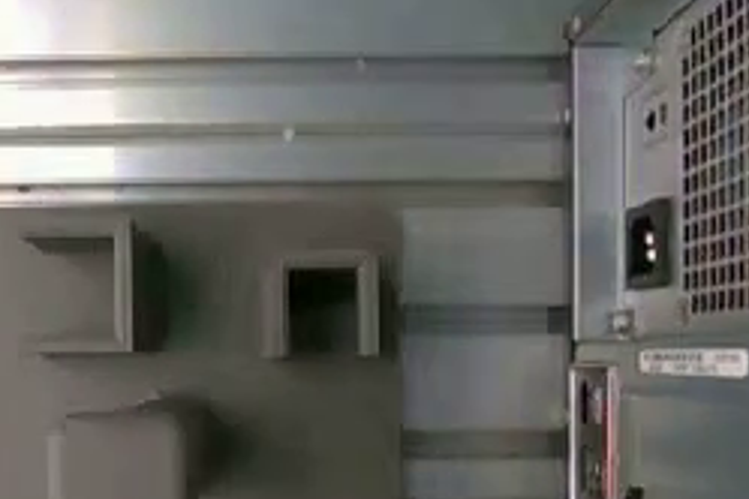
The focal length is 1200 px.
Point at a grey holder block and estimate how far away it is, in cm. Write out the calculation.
Position in the image: (323, 293)
Opposite edges: (266, 305), (380, 305)
Apparent size = 380 - 266 = 114 px
Physical size ~ 3.2 cm
Distance = focal length * physical size / apparent size = 1200 * 3.2 / 114 = 33.7 cm
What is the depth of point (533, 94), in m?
0.377
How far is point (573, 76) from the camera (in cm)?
36.9
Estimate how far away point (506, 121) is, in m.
0.377
